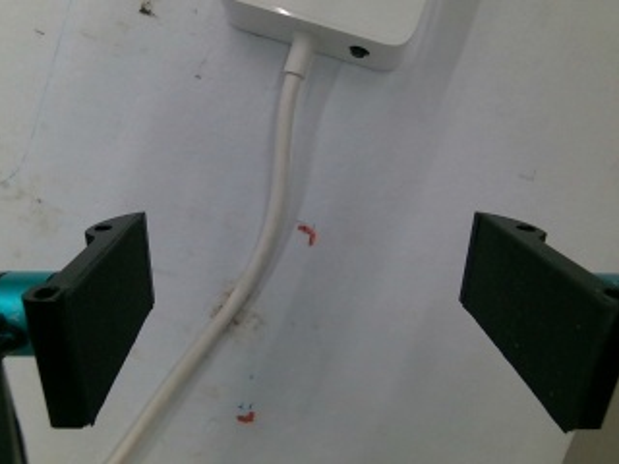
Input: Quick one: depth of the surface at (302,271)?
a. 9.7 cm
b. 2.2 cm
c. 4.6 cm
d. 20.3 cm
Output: d
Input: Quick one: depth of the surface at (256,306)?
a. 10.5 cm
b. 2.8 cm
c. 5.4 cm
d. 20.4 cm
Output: d
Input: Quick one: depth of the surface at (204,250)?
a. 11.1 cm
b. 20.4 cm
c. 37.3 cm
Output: b
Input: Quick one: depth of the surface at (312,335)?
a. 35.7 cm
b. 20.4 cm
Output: b
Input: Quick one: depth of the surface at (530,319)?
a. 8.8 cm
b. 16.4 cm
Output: a
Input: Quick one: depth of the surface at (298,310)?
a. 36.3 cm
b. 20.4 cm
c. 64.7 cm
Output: b
